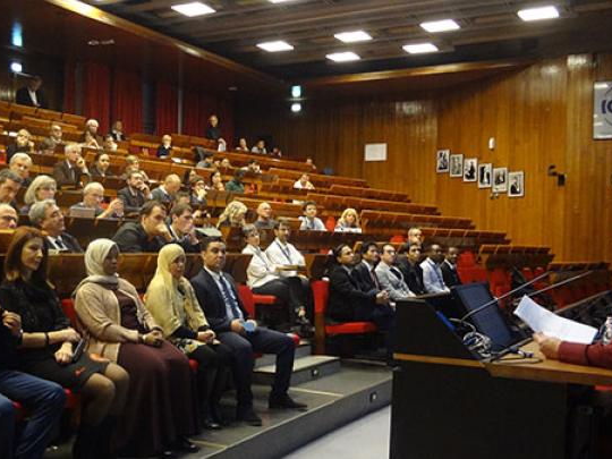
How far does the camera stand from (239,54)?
13.6 m

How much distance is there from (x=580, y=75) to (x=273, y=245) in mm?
7200

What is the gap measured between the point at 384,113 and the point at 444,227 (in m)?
3.87

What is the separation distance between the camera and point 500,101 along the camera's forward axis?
1234 cm

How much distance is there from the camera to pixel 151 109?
14.1m

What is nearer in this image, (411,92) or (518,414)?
(518,414)

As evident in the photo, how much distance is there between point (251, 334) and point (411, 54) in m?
9.77

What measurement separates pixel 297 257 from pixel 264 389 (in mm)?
1887

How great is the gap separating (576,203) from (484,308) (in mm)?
9205

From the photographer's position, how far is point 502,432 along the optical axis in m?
2.25

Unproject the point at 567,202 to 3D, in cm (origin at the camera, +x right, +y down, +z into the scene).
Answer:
(410, -43, 1111)

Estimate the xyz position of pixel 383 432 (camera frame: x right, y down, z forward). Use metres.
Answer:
(0.47, 1.22, 4.24)

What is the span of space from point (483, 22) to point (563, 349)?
9422mm

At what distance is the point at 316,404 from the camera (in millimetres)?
4144

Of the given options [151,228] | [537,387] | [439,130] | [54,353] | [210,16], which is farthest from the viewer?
[439,130]

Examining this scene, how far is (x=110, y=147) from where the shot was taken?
948cm

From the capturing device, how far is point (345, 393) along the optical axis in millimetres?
4445

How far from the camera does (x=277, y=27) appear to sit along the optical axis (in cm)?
1142

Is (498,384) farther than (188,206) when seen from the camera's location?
No

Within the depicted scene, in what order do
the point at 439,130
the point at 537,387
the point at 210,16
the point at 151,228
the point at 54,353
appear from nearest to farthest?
the point at 537,387 < the point at 54,353 < the point at 151,228 < the point at 210,16 < the point at 439,130

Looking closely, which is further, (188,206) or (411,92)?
(411,92)

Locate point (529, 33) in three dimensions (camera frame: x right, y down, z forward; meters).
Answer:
(3.55, -3.11, 11.22)

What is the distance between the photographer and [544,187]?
1150cm
